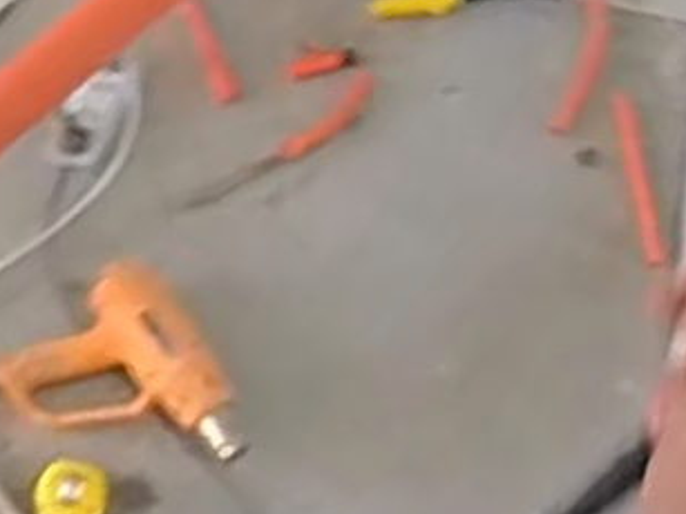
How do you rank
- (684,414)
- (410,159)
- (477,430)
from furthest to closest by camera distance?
(410,159), (477,430), (684,414)

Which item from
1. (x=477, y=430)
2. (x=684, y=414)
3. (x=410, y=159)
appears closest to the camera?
(x=684, y=414)

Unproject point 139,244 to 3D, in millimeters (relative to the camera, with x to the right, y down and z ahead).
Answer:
(-232, -16, 1705)

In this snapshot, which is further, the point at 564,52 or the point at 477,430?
the point at 564,52

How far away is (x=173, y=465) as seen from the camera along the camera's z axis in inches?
63.51

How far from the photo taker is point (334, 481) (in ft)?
5.188

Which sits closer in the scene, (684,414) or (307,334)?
(684,414)

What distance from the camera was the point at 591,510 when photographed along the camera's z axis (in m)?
0.529

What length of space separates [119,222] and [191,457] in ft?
0.949

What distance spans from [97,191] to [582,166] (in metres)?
0.564

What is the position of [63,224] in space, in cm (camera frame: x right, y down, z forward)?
(-31.8, -3.9, 170.2)

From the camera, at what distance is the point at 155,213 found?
1.717 meters

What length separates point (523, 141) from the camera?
1.726 meters

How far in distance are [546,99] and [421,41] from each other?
177 millimetres

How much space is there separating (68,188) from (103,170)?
1.77 inches

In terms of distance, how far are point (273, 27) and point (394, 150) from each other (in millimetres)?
232

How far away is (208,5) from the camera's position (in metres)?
1.790

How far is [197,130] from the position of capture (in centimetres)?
174.9

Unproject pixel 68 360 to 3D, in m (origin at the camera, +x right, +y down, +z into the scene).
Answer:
(-0.296, 0.111, 1.625)

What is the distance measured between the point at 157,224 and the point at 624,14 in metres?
0.666

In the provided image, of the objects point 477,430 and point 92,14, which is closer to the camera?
point 92,14

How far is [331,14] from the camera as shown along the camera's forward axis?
72.68 inches

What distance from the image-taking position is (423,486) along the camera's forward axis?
5.113 feet
